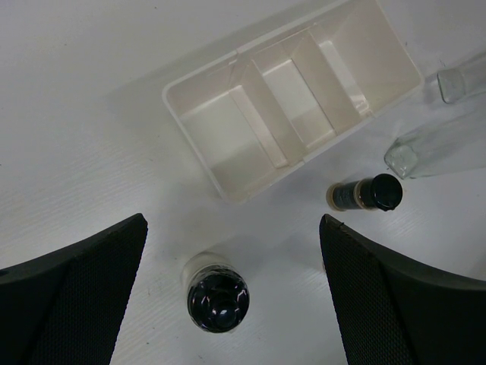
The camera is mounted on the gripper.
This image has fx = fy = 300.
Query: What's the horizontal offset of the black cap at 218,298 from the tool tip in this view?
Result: left by 1.6 cm
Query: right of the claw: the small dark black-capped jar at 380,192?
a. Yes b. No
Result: a.
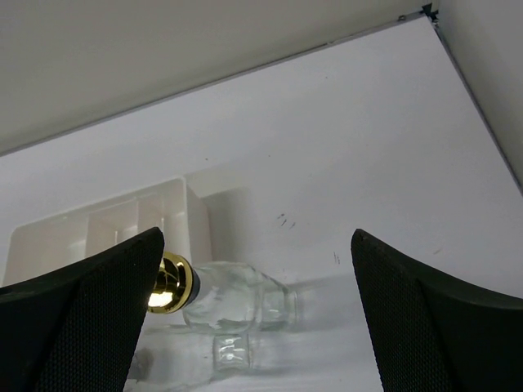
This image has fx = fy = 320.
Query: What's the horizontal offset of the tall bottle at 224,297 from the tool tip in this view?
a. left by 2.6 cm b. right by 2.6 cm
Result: a.
